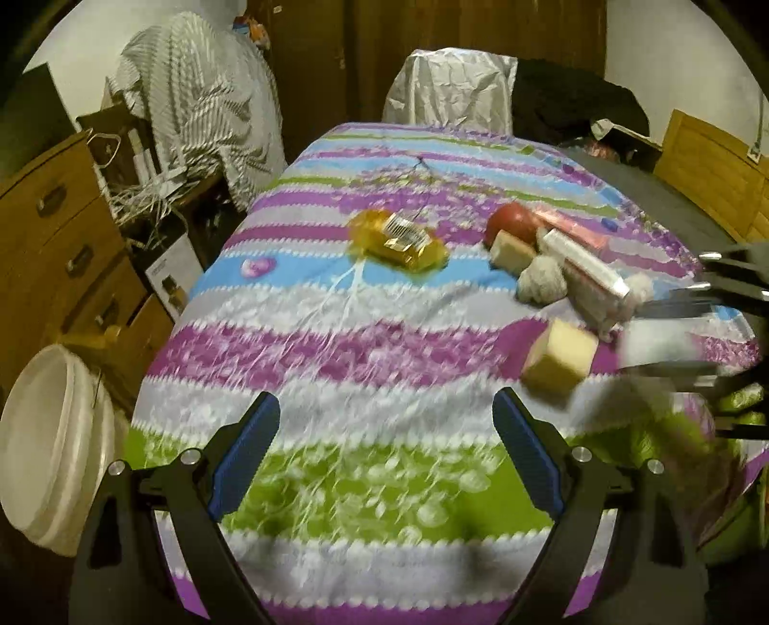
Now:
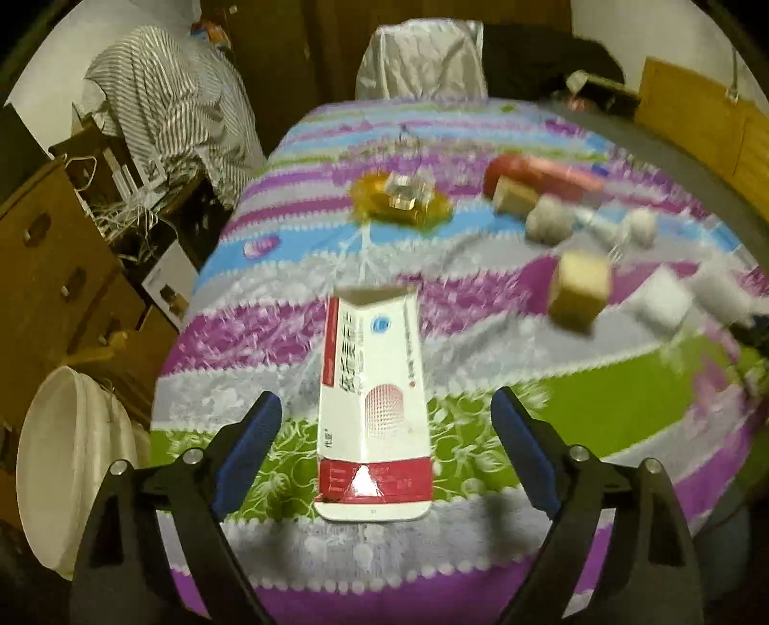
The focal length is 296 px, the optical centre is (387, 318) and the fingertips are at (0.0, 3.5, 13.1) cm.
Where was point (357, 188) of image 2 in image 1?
[358, 222]
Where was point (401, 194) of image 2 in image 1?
[397, 237]
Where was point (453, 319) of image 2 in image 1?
[424, 373]
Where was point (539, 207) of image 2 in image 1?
[534, 266]
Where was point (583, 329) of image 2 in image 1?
[556, 402]
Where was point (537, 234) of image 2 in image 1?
[528, 293]
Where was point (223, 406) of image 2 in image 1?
[198, 420]
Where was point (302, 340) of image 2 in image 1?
[278, 370]
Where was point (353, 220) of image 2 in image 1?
[349, 254]
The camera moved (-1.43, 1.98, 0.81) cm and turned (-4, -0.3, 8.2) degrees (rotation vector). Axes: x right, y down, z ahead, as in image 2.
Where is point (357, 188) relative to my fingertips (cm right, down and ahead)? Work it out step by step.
Match in image 1: (358, 222)
Lens distortion: too large to triangulate
Estimated depth ≈ 29.3 cm
Right of the camera ≈ -3.2 cm
Down from the camera ≈ -13.9 cm
Offset = (right, down, depth) - fingertips = (-3.2, -13.9, 29.3) - (0.0, 3.5, 13.1) = (-3.2, -17.4, 16.2) cm
Between the fingers? no
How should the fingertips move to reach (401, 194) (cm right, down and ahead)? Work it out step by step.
Match in image 1: (397, 237)
Lens distortion: too large to triangulate
Estimated depth ≈ 28.2 cm
Right of the camera ≈ 1.3 cm
Down from the camera ≈ -12.5 cm
Offset = (right, down, depth) - fingertips = (1.3, -12.5, 28.2) - (0.0, 3.5, 13.1) = (1.3, -16.0, 15.1) cm
Between the fingers? no
